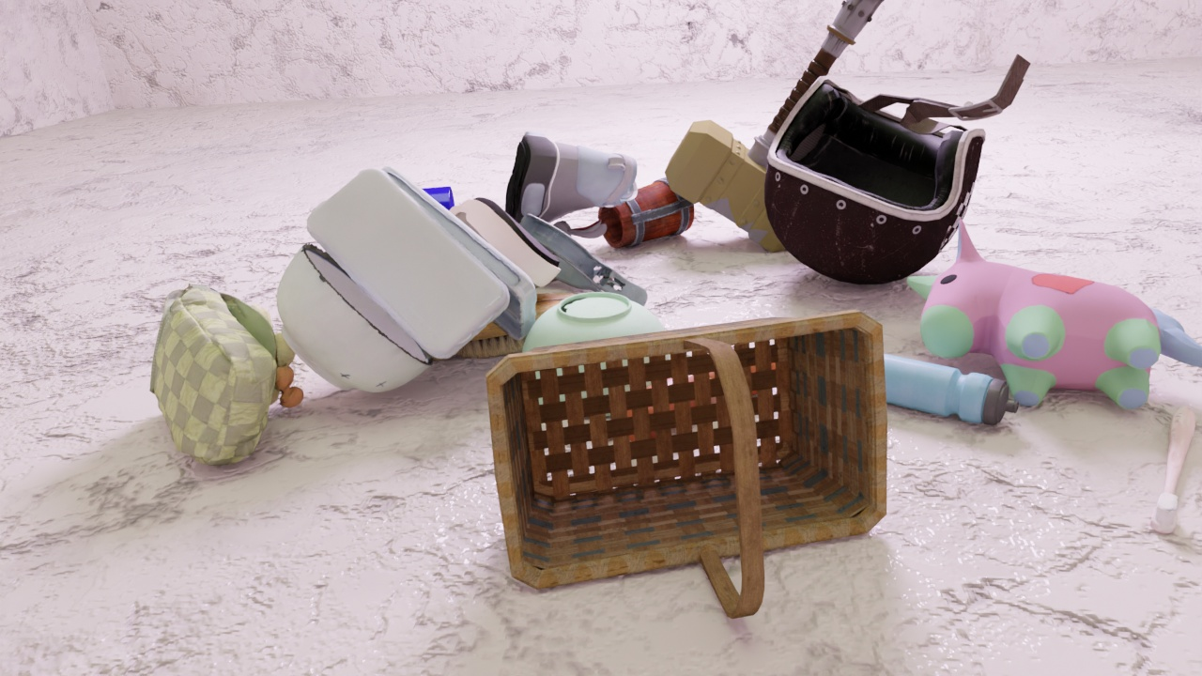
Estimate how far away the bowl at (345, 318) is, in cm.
77.2
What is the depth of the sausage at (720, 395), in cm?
72.1
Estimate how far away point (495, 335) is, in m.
0.857
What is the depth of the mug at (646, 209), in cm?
116.3
